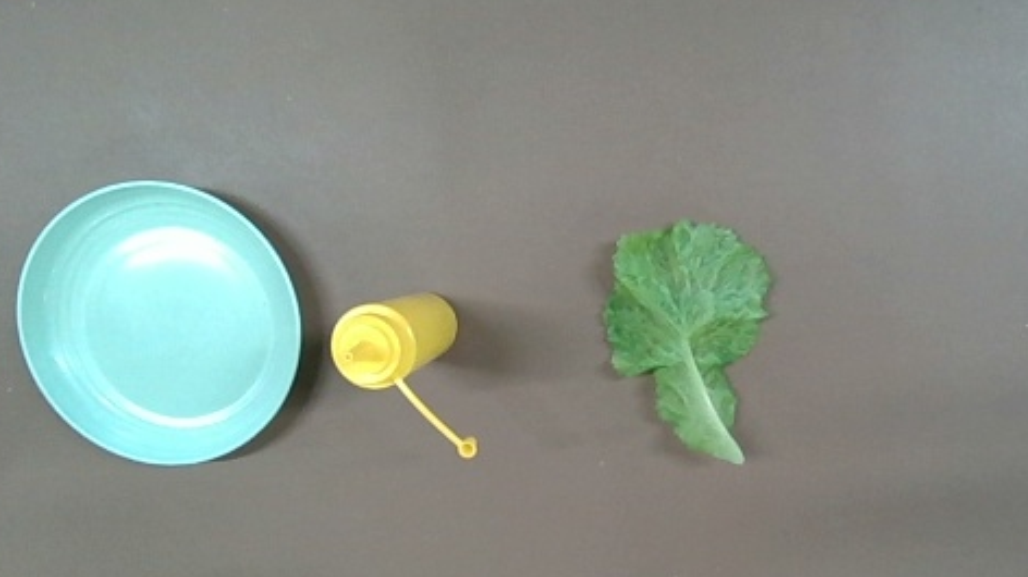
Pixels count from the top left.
compared to the yellow squeeze bottle, the leaf is more to the right in this shot.
In the photo, the leaf appears, relative to the mint-green plate near (162, 334), more to the right.
